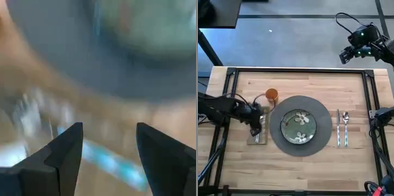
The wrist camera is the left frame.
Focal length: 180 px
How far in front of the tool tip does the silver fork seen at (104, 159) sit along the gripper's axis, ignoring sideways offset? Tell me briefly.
It's 8.3 cm.

